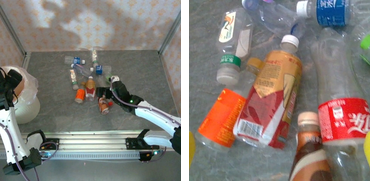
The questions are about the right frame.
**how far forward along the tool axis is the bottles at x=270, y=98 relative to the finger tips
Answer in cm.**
12.7 cm

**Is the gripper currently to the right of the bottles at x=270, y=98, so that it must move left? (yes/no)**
yes

